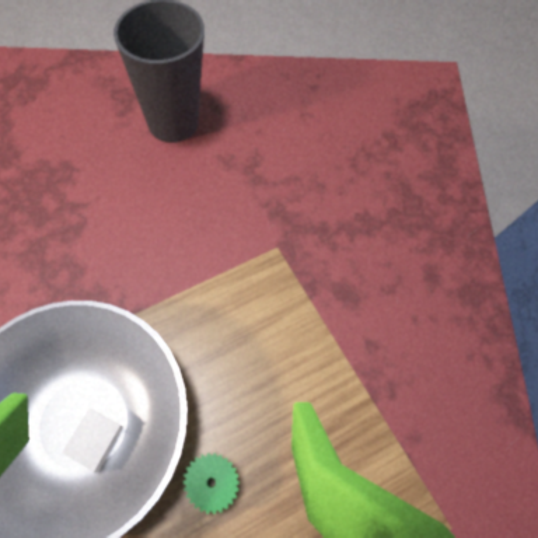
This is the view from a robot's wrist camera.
The vertical component of the cup's offset from the gripper axis, in the wrist image, is 16 cm up.
The gap between the jaw tips and the gear is about 21 cm.
The left/right gap between the gripper fingers and the block measures 8 cm left.
